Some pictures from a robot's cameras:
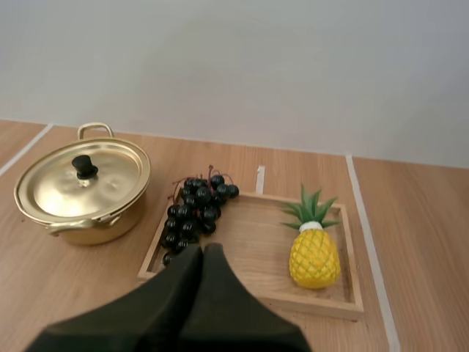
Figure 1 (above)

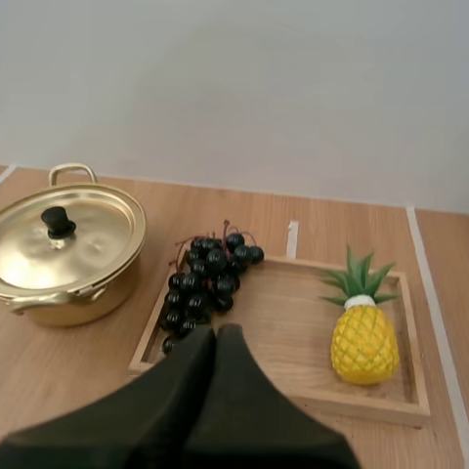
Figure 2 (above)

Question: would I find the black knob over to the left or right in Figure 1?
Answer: left

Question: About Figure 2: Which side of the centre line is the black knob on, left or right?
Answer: left

